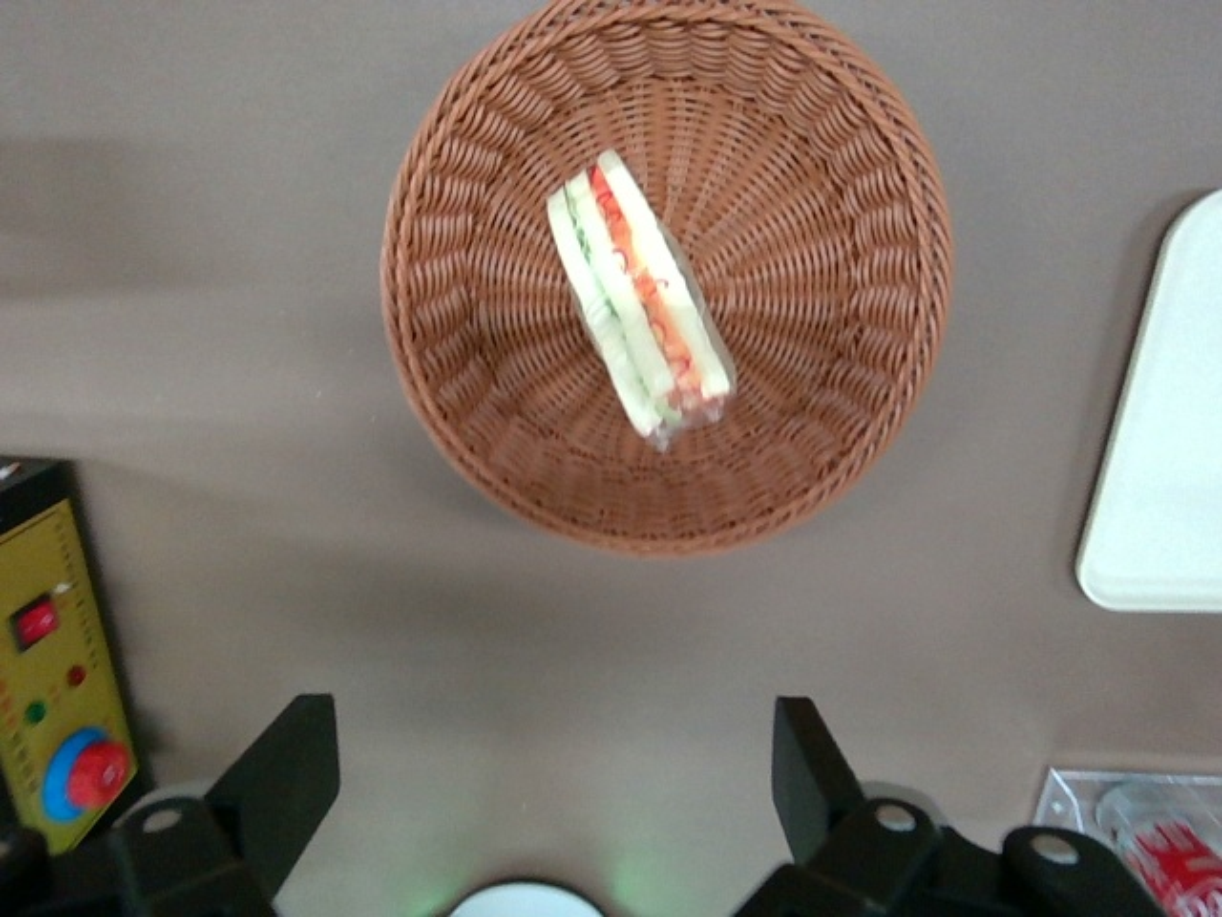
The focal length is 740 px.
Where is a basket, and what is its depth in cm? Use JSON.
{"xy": [478, 423], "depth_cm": 43.0}
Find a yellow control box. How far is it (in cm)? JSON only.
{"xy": [56, 705], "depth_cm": 47.6}
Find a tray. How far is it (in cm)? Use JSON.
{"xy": [1165, 438], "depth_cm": 45.8}
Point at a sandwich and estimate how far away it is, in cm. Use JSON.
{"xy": [642, 304], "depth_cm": 34.3}
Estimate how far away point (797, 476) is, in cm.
43.3
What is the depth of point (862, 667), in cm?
53.1
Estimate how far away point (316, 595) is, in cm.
52.0
